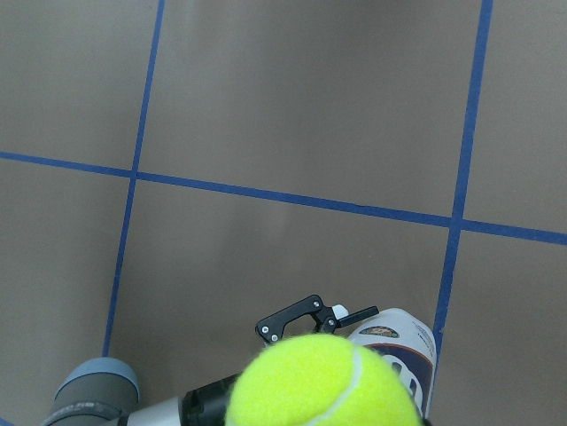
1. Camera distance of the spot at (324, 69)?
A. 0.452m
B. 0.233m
A. 0.452m
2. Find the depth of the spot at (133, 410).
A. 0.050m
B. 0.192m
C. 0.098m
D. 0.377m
D. 0.377m
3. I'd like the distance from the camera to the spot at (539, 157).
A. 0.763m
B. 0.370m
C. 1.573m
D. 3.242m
B. 0.370m
